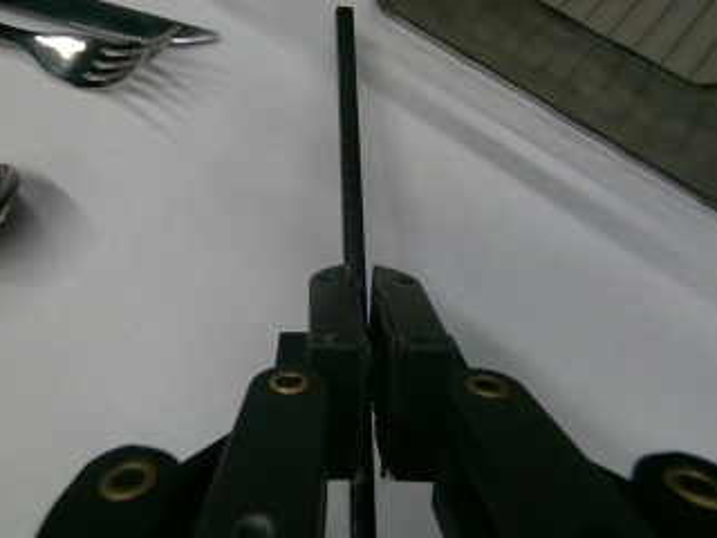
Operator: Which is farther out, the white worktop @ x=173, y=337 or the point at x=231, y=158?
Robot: The point at x=231, y=158.
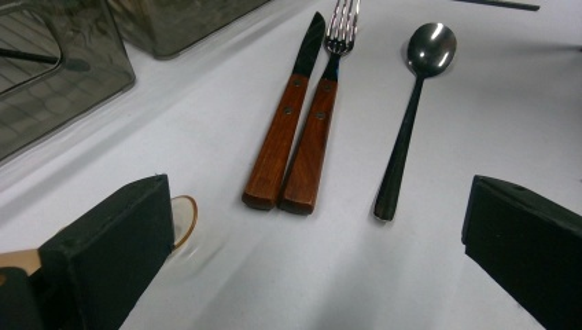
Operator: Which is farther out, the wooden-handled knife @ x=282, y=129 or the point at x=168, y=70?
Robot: The point at x=168, y=70.
